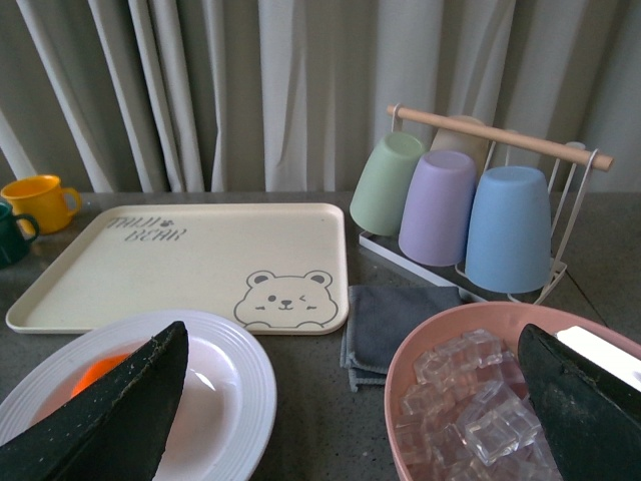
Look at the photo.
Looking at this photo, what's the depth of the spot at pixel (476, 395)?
29.9 centimetres

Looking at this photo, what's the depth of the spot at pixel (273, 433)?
32.5 centimetres

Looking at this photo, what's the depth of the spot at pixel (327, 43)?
56.3 centimetres

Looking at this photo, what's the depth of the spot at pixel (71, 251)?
54.3 centimetres

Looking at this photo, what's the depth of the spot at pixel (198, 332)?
38.4 centimetres

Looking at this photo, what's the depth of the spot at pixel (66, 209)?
61.5 centimetres

